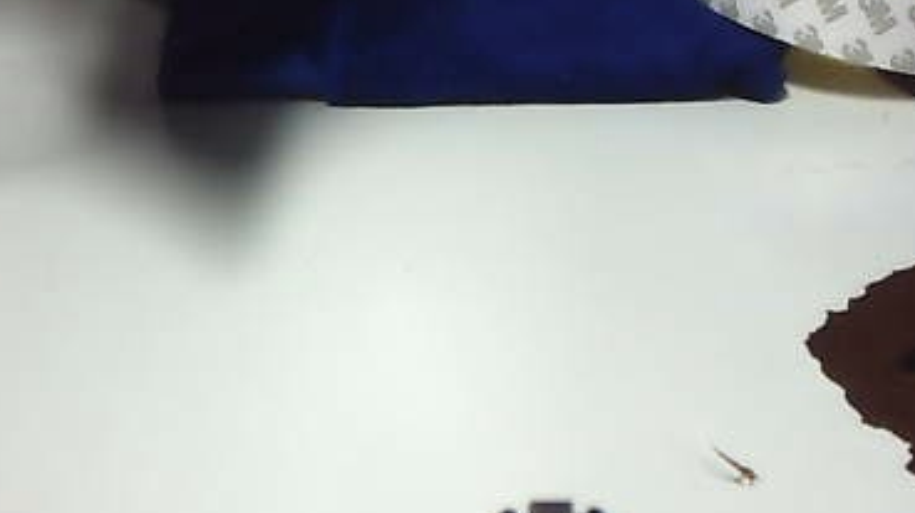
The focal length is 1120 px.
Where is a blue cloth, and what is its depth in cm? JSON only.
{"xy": [393, 6], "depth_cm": 39.0}
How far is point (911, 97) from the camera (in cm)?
37.0
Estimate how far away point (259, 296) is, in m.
0.248
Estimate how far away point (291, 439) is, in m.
0.210
